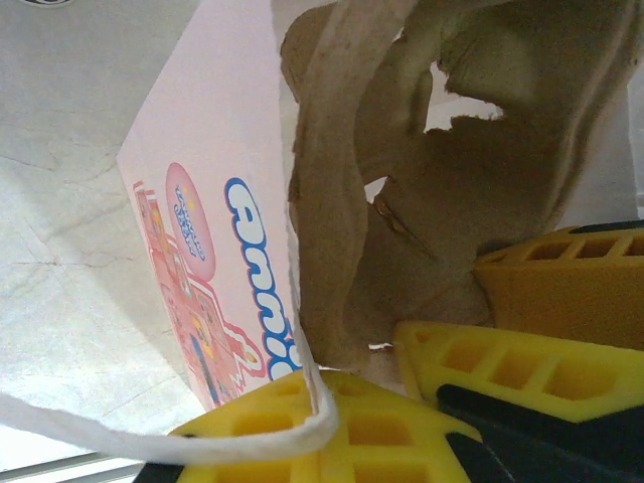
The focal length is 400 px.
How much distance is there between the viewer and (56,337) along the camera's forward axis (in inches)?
11.43

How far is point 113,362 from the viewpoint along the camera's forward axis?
0.310 metres

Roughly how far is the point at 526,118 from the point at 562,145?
13 millimetres

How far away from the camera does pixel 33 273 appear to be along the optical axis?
28.0 centimetres

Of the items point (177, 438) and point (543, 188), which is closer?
point (177, 438)

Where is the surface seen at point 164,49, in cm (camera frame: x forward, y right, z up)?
(30.9, -12.0, 15.2)

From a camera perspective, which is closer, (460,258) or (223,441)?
(223,441)

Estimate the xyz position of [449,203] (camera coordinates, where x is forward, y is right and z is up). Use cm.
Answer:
(12.9, 4.3, 1.3)

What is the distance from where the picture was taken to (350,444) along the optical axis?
6.2cm

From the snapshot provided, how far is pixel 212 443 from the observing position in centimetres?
6.0

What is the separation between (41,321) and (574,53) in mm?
341

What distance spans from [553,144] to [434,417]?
0.088m

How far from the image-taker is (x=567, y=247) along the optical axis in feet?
0.365

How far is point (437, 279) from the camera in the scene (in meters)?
0.116

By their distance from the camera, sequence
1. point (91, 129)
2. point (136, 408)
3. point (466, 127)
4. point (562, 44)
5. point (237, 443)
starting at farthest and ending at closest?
point (136, 408), point (91, 129), point (466, 127), point (562, 44), point (237, 443)

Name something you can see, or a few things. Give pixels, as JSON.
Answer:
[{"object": "white cord handle", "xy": [152, 446]}]

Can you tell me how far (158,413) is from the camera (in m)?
0.330

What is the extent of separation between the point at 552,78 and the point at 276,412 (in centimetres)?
11.0
